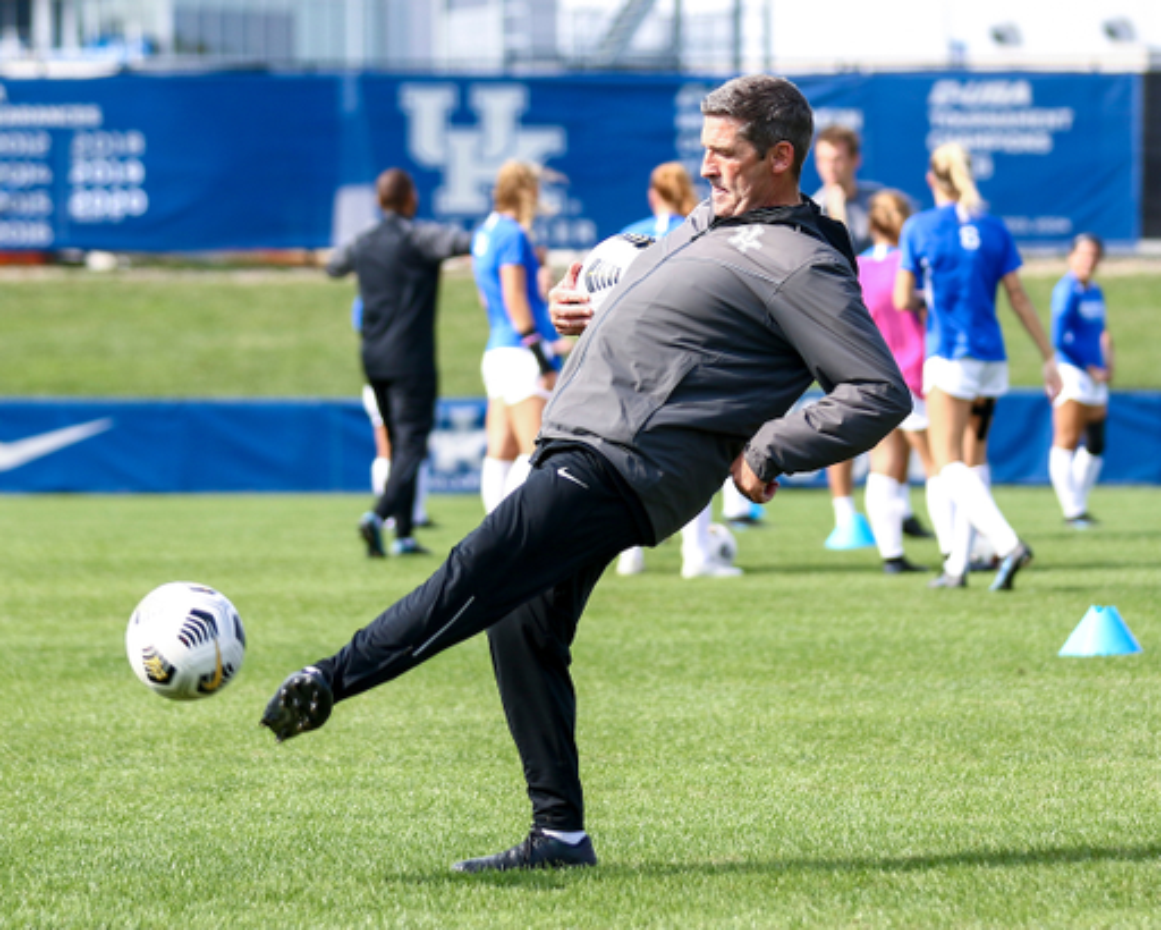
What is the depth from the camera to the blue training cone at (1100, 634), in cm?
1399.2
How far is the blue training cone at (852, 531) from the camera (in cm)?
2367.2
